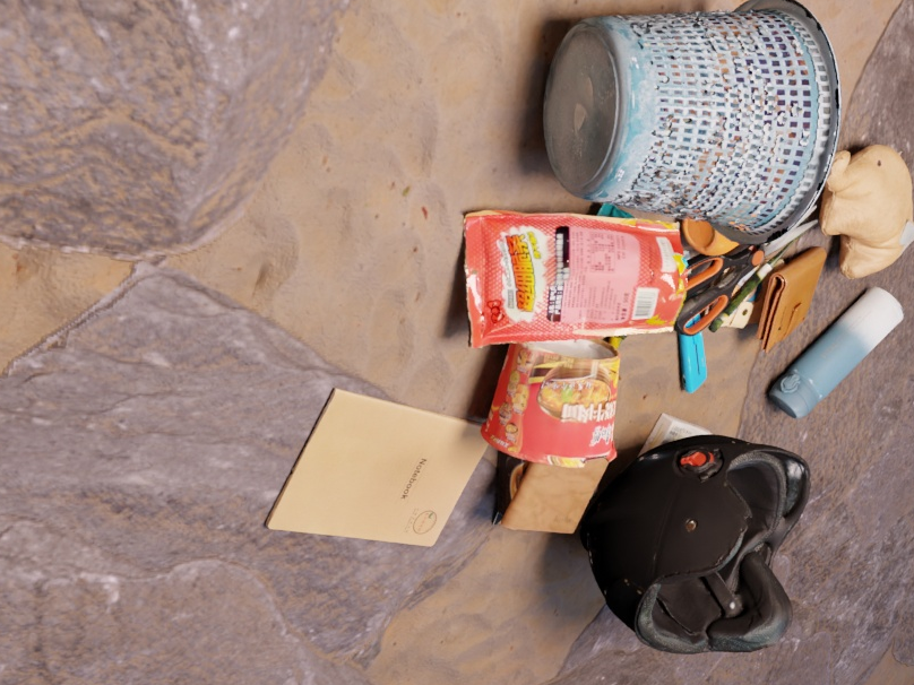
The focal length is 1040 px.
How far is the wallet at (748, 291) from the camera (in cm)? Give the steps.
Edges: (778, 258), (714, 331)
Actual span across the view ≈ 11.7 cm
Apparent span = √((778 - 714)² + (331 - 258)²) = 97 px
Distance = focal length · actual span / apparent span = 1040 · 11.7 / 97 = 125.4 cm
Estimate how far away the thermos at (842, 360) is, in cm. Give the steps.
Edges: (780, 409), (893, 296)
Actual span across the view ≈ 21.9 cm
Apparent span = √((893 - 780)² + (409 - 296)²) = 160 px
Distance = focal length · actual span / apparent span = 1040 · 21.9 / 160 = 142.3 cm
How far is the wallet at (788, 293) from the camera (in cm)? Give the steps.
Edges: (802, 251), (767, 351)
Actual span across the view ≈ 13.1 cm
Apparent span = √((802 - 767)² + (351 - 251)²) = 106 px
Distance = focal length · actual span / apparent span = 1040 · 13.1 / 106 = 128.5 cm
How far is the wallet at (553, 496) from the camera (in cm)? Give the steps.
Edges: (500, 524), (608, 461)
Actual span across the view ≈ 13.4 cm
Apparent span = √((608 - 500)² + (524 - 461)²) = 125 px
Distance = focal length · actual span / apparent span = 1040 · 13.4 / 125 = 111.5 cm
